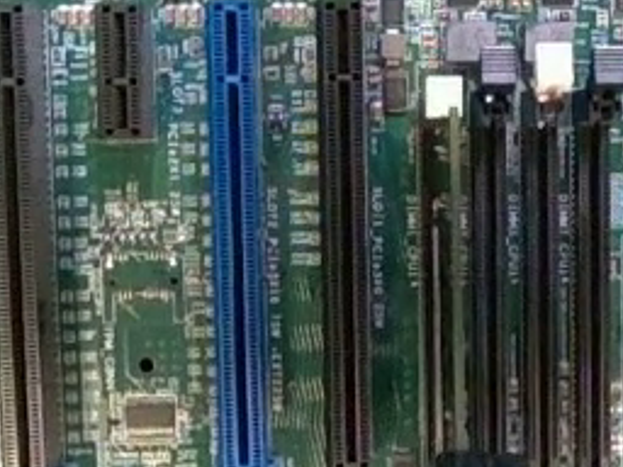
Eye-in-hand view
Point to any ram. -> [444, 278]
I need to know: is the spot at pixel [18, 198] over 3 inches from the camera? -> yes
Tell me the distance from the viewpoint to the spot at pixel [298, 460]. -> 7.7 inches
